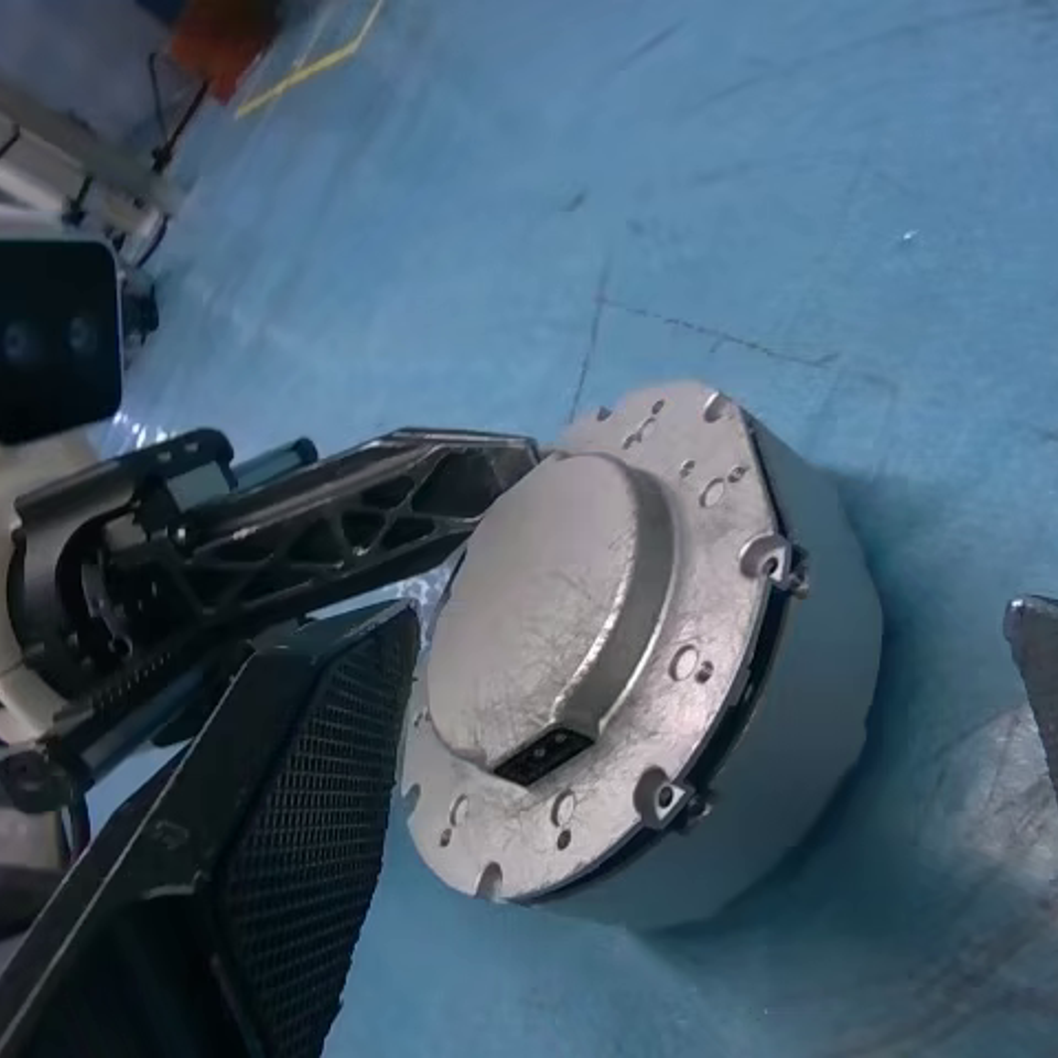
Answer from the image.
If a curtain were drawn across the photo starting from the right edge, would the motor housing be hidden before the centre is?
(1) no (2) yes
2
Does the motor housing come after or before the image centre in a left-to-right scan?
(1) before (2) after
2
